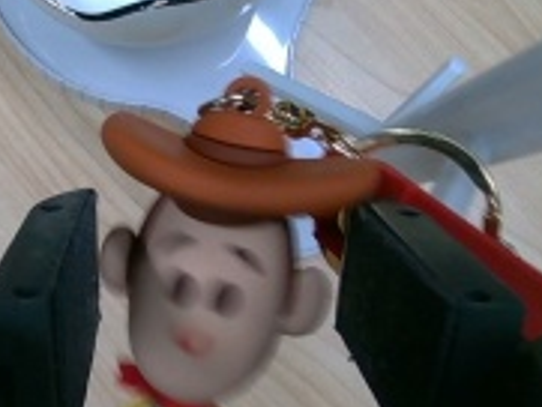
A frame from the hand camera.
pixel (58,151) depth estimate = 30.8 centimeters
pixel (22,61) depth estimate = 30.7 centimeters
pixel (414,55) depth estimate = 35.2 centimeters
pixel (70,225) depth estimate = 8.6 centimeters
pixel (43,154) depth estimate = 30.6 centimeters
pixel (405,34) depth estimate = 35.1 centimeters
